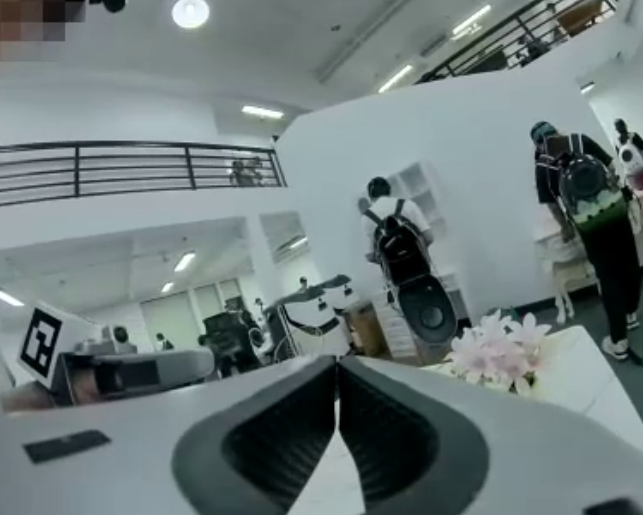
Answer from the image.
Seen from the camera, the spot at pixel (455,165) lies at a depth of 2.31m.
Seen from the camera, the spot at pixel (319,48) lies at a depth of 4.80m.
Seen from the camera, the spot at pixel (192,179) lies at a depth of 3.29m.
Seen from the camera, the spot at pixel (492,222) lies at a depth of 2.18m.
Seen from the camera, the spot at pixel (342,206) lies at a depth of 3.37m.
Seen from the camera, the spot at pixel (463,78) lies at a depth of 2.03m.
